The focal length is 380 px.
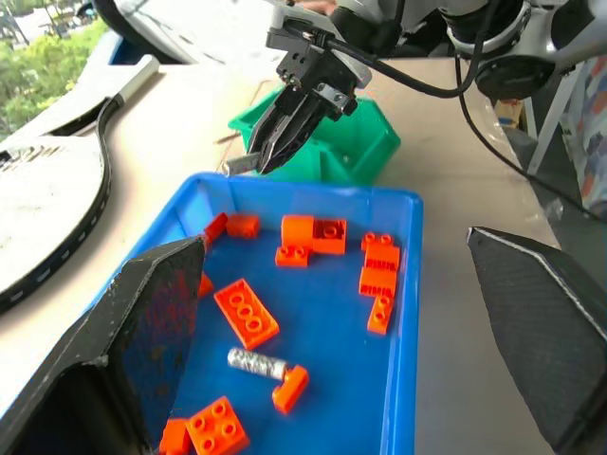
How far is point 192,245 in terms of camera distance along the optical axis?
0.09m

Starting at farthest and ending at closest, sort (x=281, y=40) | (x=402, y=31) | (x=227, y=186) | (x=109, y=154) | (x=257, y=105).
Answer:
(x=109, y=154) → (x=257, y=105) → (x=227, y=186) → (x=402, y=31) → (x=281, y=40)

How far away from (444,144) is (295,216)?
24.1 centimetres

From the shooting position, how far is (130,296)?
2.55 inches

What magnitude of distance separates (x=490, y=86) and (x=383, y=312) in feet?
0.84

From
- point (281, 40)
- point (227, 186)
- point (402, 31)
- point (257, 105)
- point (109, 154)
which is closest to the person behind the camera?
point (281, 40)

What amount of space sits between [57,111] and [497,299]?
73.2cm

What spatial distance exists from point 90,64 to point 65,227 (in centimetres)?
76.6

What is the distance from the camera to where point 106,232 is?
1.342 ft

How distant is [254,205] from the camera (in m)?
0.37

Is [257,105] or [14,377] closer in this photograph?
[14,377]

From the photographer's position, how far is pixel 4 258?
0.38m

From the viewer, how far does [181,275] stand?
8.2 centimetres

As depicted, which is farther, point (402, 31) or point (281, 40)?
point (402, 31)

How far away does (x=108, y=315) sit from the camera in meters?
0.06

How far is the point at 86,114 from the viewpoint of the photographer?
1.926 ft

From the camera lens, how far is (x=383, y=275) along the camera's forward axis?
31.2 cm

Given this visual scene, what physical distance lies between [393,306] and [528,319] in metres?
0.23

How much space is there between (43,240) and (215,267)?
20.4 cm

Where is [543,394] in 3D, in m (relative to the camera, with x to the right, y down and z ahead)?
(0.045, 0.031, 0.069)

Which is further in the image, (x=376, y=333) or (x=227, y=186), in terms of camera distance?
(x=227, y=186)

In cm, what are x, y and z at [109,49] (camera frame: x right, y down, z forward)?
(-51.4, -47.7, 97.3)

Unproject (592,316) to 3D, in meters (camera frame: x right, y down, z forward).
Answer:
(0.045, 0.014, 0.059)
